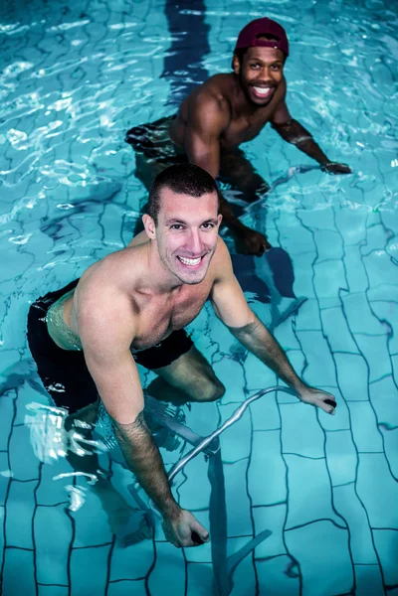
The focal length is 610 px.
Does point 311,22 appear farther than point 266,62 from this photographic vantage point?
Yes

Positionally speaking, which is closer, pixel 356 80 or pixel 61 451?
pixel 61 451

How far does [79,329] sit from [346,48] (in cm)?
475

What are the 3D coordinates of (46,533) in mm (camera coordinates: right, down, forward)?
(-675, 1044, 2711)

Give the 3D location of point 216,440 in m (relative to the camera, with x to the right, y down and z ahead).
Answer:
(0.08, 0.65, 2.81)

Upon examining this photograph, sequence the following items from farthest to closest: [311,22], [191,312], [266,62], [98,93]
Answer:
[311,22] > [98,93] > [266,62] > [191,312]

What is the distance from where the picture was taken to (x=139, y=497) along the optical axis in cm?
277

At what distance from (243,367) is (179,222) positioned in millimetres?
1445

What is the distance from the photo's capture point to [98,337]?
2.21 meters

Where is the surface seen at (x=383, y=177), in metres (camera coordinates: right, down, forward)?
(1.37, -0.90, 4.55)

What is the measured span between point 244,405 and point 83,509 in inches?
35.1

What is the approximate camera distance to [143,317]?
94.7 inches

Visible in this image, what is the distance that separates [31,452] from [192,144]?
1925 millimetres

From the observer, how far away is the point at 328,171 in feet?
13.7

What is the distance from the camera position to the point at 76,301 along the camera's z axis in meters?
2.39

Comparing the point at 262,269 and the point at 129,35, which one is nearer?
the point at 262,269

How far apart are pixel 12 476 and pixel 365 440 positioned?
1.73 m

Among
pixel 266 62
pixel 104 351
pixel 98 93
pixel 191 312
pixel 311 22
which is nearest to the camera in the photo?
pixel 104 351

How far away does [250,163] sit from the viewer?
4.20 m

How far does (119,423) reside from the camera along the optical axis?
2.32m

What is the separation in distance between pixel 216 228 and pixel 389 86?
3.86m

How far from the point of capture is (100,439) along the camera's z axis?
2.89 metres

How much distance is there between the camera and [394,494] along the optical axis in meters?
2.88
